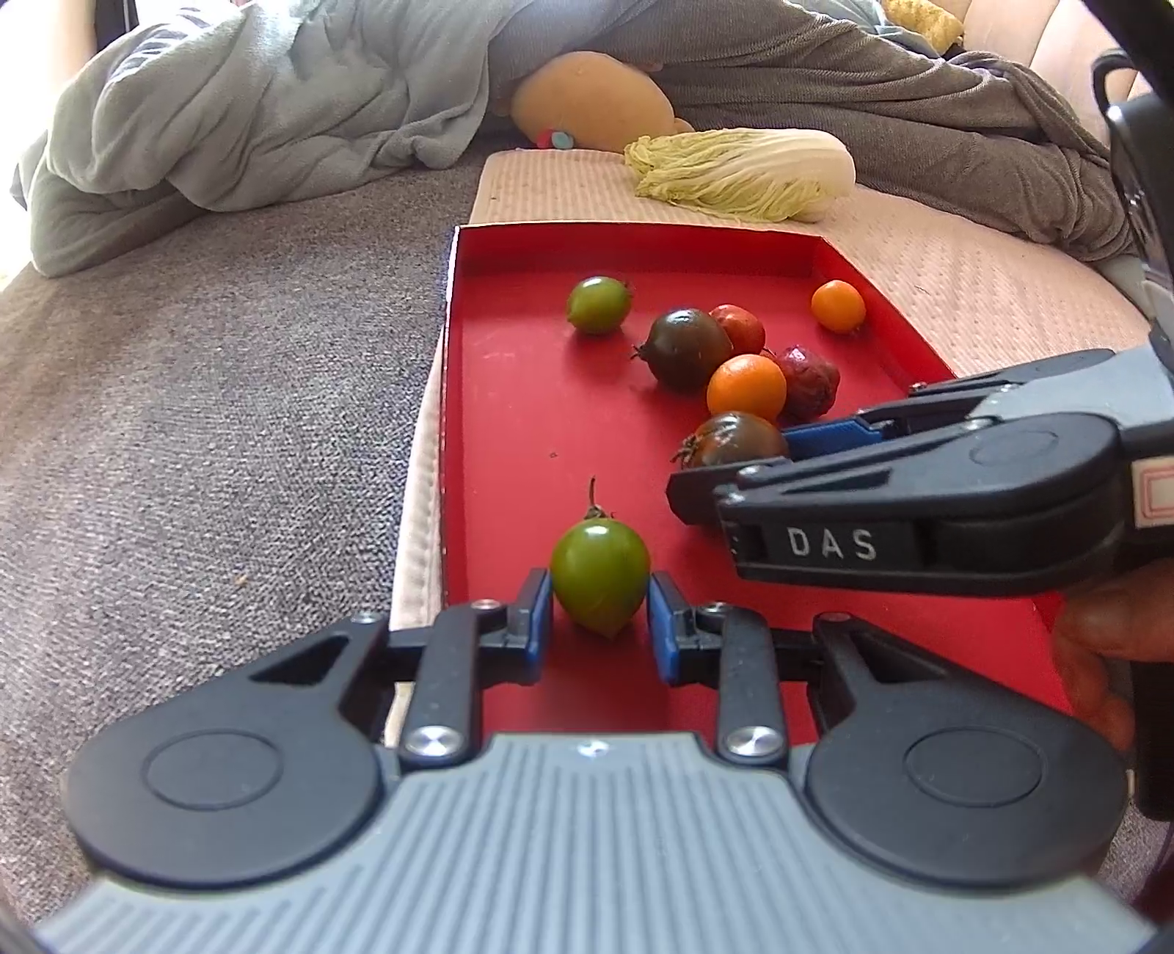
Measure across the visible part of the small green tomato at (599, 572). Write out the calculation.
Actual span ≈ 3.2 cm
Endpoints: (573, 622), (625, 524)
Span in the image = √((625 - 573)² + (622 - 524)²) = 111 px
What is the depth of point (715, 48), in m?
0.492
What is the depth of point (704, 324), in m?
0.233
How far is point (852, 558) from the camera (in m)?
0.090
